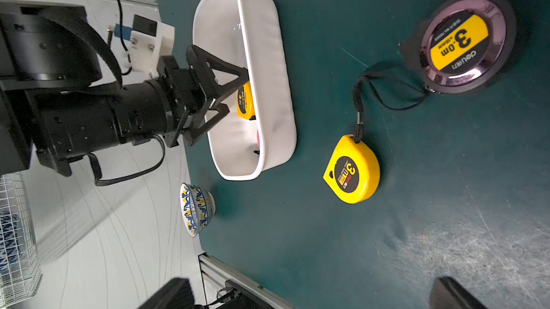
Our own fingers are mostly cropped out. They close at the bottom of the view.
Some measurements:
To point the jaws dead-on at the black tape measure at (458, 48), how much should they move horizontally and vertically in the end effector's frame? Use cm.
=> Right 9.6 cm, then up 6.8 cm
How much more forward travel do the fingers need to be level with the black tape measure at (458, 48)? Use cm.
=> 11.2 cm
